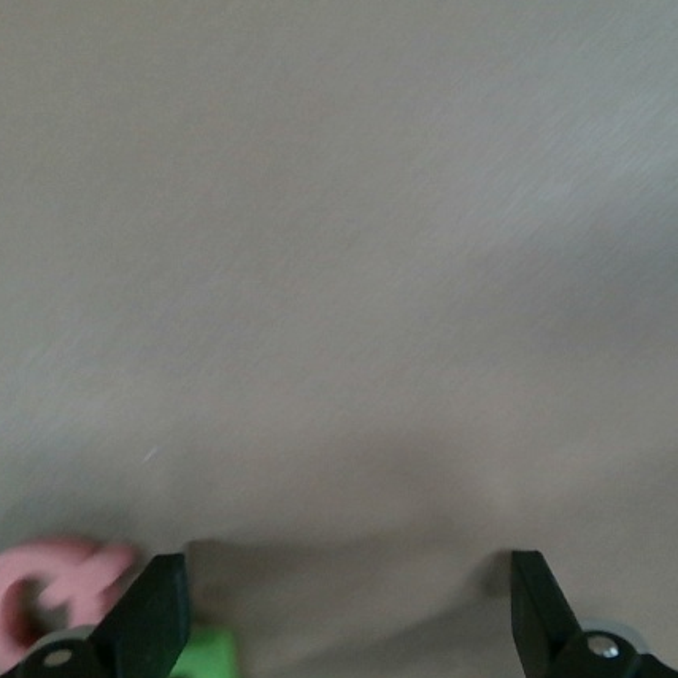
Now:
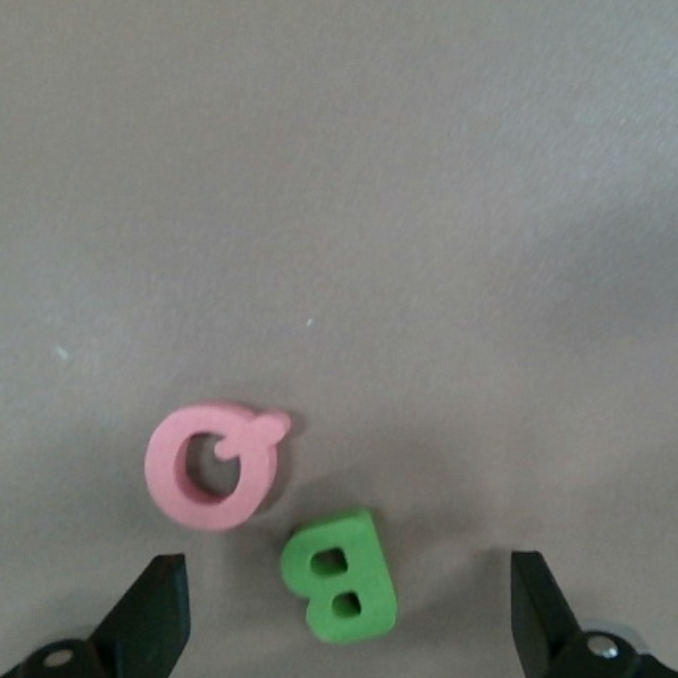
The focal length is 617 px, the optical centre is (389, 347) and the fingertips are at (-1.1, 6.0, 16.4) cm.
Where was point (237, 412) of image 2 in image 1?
[69, 552]
